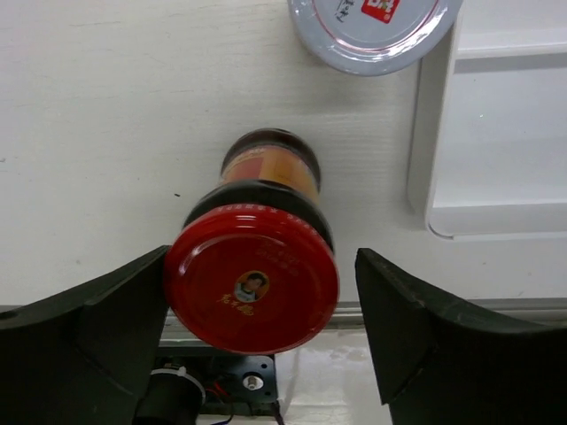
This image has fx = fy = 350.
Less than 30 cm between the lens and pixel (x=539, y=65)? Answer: yes
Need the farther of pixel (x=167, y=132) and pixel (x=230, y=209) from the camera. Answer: It's pixel (x=167, y=132).
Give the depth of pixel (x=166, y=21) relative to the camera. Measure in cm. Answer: It's roughly 20.7 cm from the lens.
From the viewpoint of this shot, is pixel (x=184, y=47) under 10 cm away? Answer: no
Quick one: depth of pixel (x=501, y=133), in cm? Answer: It's 22.2 cm away.
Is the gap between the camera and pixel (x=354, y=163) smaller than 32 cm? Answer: yes
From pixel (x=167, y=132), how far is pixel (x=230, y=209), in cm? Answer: Close to 14.5 cm.
